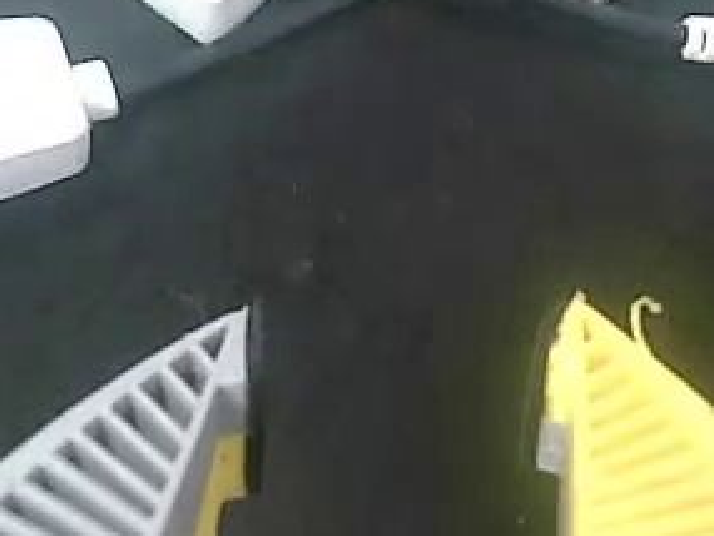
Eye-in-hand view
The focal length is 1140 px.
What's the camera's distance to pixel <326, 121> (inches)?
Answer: ~8.9 inches
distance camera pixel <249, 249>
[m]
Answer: ~0.217 meters
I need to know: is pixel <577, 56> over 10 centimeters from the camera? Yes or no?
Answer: Yes
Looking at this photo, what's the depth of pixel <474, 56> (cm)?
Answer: ~23.5 centimeters
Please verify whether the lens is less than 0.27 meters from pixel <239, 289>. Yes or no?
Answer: Yes
